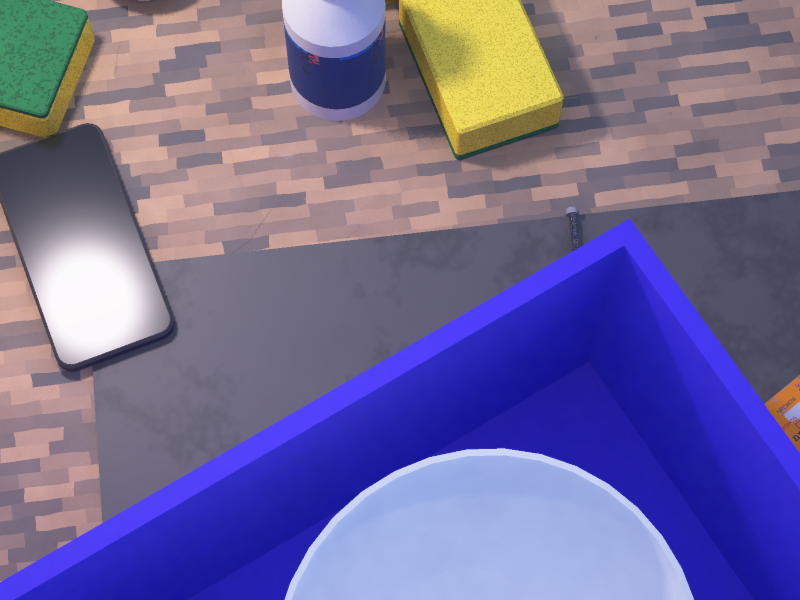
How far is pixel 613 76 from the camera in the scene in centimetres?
109.2

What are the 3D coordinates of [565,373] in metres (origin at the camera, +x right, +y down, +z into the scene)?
(0.093, 0.041, 1.012)

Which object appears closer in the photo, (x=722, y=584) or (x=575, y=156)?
(x=722, y=584)

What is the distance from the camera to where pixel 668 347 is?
0.882m

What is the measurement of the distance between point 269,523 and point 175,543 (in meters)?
0.076

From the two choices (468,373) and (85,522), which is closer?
(468,373)

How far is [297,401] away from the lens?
1.012 meters

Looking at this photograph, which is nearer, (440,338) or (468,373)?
(440,338)

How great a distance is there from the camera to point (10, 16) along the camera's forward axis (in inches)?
42.03

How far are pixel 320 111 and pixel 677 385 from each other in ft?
0.980

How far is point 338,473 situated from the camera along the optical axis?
92.3 cm

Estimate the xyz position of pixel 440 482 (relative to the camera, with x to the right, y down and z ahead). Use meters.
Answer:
(0.019, 0.085, 0.835)

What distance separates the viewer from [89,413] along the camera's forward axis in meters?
1.012

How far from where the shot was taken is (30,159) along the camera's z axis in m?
1.058

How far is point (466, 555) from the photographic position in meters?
0.864

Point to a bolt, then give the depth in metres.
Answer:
[573,226], 1.047 metres

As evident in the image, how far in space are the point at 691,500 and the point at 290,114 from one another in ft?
1.090
